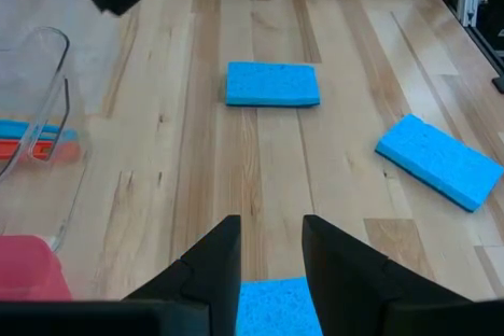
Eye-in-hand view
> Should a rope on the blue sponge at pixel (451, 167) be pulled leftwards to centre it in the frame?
Yes.
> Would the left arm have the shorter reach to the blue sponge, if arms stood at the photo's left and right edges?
No.
